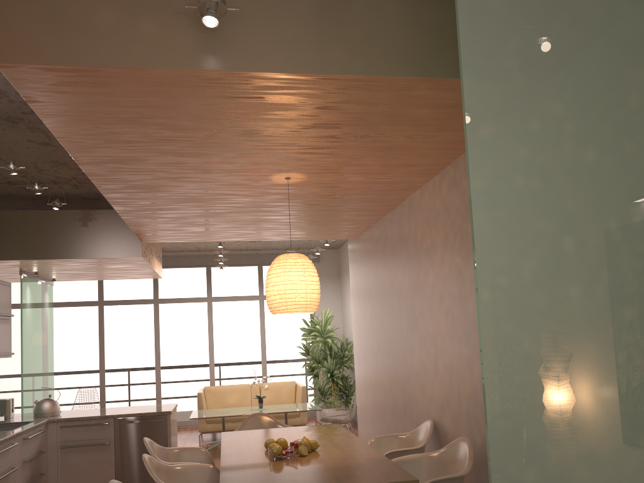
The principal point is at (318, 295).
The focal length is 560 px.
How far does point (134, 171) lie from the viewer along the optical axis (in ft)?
12.7

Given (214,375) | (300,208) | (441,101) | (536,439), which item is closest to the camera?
(536,439)

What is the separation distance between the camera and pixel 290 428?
477 centimetres

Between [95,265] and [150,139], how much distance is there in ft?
13.4

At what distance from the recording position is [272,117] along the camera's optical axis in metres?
3.06

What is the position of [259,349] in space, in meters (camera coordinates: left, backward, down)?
(1.16, -11.03, 1.08)

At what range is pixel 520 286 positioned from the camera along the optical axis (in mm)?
1514

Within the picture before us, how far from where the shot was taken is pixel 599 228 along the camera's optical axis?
61.8 inches

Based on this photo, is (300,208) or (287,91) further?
(300,208)

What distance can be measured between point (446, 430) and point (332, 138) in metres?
2.37

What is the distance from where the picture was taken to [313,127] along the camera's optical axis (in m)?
3.23

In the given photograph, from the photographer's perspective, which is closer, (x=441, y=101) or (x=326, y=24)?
(x=326, y=24)

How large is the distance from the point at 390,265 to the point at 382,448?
1809 millimetres

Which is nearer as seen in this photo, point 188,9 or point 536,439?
point 536,439

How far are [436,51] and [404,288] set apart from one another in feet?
9.03

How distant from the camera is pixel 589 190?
5.17 ft

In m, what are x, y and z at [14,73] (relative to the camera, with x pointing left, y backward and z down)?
(1.33, -2.44, -0.97)

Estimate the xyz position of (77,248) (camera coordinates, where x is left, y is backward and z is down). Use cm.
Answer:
(277, -640, -54)

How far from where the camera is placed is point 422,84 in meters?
2.74

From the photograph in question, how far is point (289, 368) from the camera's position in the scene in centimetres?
1109

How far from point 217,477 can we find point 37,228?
400cm

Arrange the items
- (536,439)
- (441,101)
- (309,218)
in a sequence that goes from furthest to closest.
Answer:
1. (309,218)
2. (441,101)
3. (536,439)

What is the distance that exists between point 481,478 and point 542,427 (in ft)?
8.08
